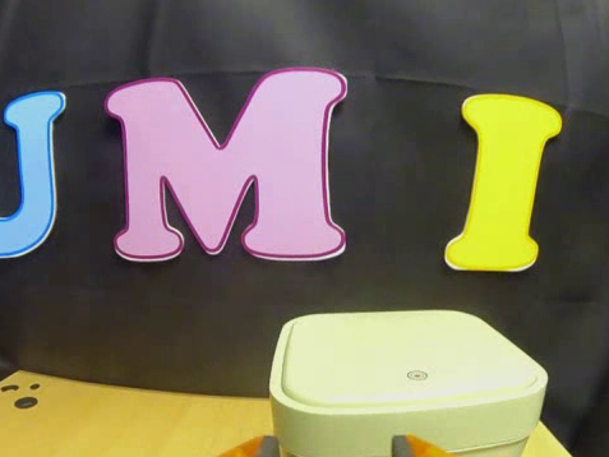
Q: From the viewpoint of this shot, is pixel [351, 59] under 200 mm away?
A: No.
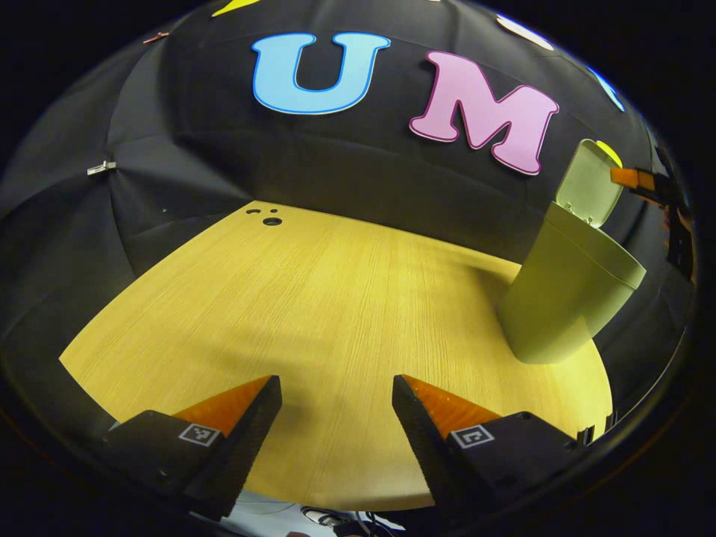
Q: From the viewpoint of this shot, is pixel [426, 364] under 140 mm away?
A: No.
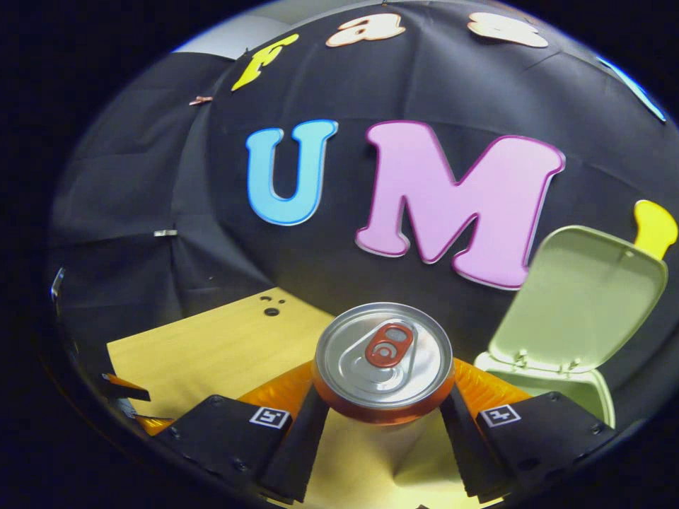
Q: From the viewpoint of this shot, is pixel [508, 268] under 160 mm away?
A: No.
